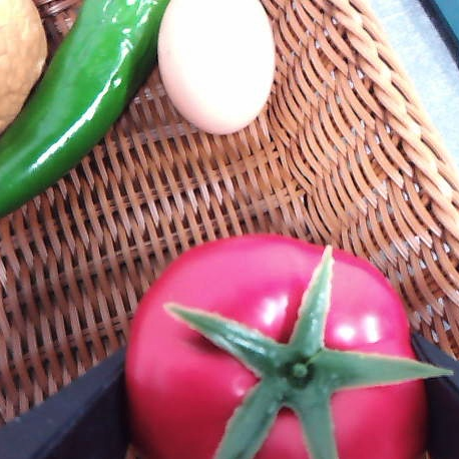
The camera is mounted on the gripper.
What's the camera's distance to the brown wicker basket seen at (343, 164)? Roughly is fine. 7 in from the camera.
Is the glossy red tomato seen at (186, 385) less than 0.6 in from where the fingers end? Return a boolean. False
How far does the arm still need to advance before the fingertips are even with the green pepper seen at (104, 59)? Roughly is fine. About 3 in.
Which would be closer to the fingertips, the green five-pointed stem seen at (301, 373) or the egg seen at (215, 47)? The nearer one: the green five-pointed stem.
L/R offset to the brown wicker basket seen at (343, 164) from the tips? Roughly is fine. Should be 1 in right.
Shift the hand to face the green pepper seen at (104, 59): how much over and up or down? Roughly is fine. Move 3 in left and 3 in up to align with the green pepper seen at (104, 59).
